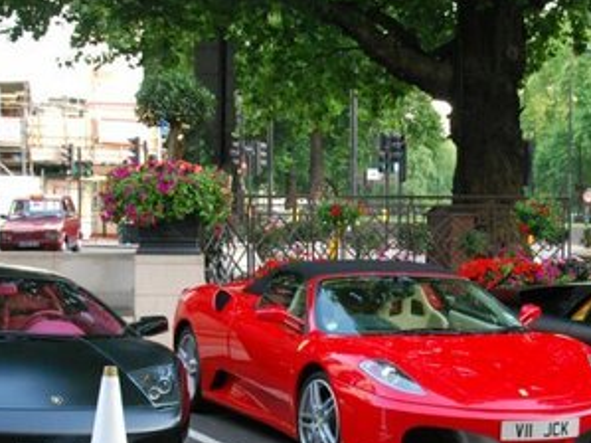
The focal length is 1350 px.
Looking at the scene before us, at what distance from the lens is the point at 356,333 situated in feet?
28.4

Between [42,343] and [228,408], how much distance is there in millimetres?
2699

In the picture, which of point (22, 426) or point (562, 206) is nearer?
point (22, 426)

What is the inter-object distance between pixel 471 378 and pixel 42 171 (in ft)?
230

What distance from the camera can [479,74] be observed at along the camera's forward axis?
18.7 meters

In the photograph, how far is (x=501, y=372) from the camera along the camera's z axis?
7951 millimetres

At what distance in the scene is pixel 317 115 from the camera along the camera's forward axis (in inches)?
994

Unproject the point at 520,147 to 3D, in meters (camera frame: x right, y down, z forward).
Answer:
(3.20, -1.05, 19.00)

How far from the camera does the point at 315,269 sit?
31.5 ft

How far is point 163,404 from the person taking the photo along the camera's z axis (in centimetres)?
762

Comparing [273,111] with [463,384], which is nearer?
[463,384]

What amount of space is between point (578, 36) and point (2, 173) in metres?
53.2

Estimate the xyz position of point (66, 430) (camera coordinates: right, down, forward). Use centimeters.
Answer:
(-122, 111, 722)

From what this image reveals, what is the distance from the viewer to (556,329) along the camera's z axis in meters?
10.3

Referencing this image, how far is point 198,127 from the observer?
150 ft

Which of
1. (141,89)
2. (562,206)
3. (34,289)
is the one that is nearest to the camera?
(34,289)

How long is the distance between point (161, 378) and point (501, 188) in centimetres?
1157

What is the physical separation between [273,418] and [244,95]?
16452 mm

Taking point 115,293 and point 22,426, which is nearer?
point 22,426

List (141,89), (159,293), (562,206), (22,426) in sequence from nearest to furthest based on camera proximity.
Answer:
(22,426), (159,293), (562,206), (141,89)

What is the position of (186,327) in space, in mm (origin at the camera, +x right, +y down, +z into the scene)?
(-885, 865, 11055)

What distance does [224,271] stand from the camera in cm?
1654

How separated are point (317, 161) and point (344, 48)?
3347 centimetres
